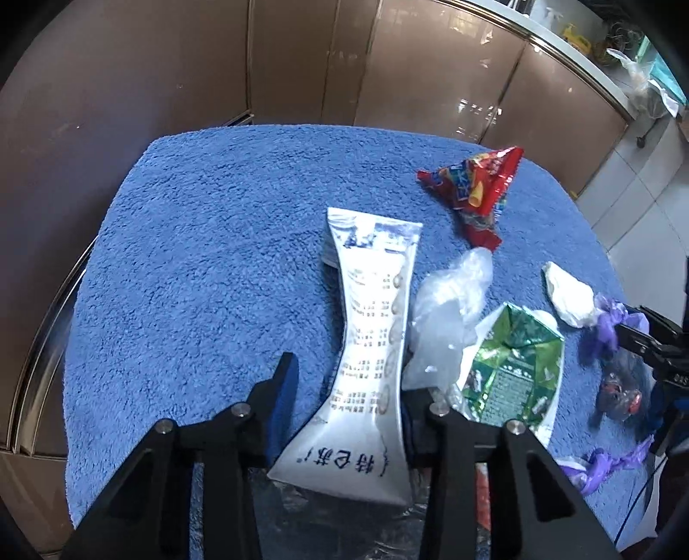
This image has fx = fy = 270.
Question: Tell me the distance between the camera and the white printed pouch @ (370, 345).
a) 18.2 cm
b) 10.6 cm
Answer: b) 10.6 cm

Question: The blue towel @ (194, 267) — depth?
a) 6.6 cm
b) 1.4 cm
c) 14.4 cm
d) 3.0 cm
Answer: c) 14.4 cm

Question: Depth of the green wrapper @ (513, 371) from the viewer?
a) 7.1 cm
b) 11.8 cm
Answer: b) 11.8 cm

Question: Find the depth of the red snack bag @ (474, 190).
a) 24.6 cm
b) 15.9 cm
c) 10.3 cm
Answer: b) 15.9 cm

Question: Work out how far the point at (275, 275) is from the camera's viewpoint.
a) 23.6 cm
b) 14.9 cm
Answer: b) 14.9 cm

